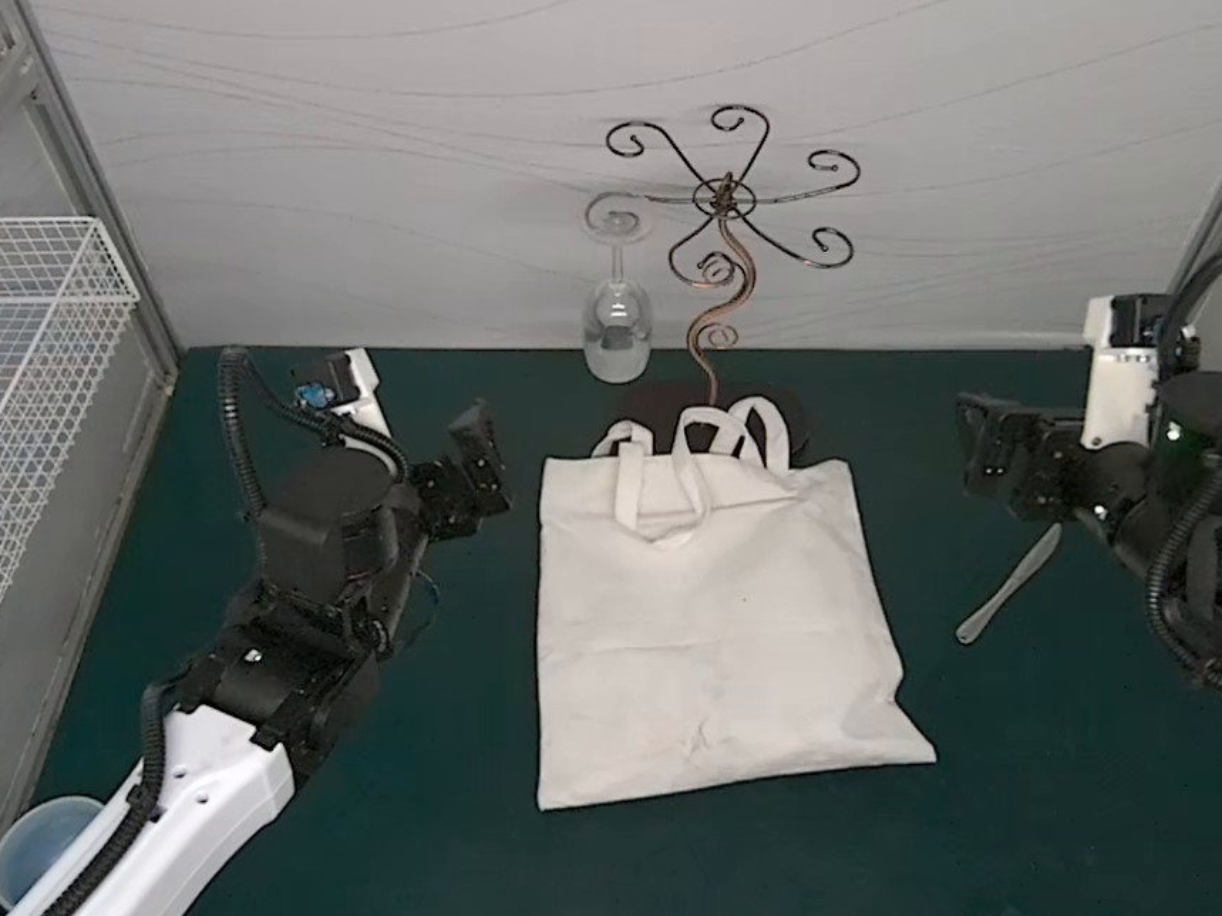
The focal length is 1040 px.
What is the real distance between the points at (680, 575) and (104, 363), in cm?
53.2
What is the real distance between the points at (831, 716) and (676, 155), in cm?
51.9
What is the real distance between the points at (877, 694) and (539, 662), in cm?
30.3
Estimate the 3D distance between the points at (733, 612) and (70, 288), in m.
0.598
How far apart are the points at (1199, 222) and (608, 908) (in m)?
0.941
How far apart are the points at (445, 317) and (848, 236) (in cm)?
51.8
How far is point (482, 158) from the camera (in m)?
1.097
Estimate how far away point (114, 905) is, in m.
0.451
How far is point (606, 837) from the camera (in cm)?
87.7
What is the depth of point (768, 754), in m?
0.875
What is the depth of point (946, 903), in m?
0.847
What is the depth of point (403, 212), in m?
1.092
